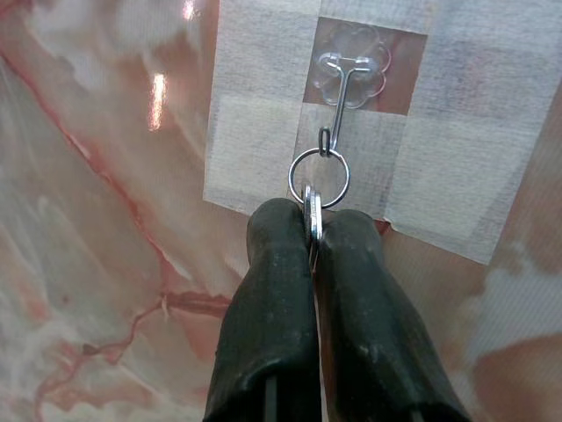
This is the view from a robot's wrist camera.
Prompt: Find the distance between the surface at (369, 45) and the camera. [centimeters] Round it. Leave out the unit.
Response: 9

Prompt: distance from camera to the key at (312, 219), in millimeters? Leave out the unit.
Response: 108

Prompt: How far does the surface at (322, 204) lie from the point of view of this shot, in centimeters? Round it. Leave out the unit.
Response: 11

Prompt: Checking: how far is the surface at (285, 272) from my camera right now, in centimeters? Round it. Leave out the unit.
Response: 7

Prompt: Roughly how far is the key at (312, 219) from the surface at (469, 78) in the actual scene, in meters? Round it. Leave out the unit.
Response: 0.06

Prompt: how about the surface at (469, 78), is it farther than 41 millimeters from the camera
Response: yes

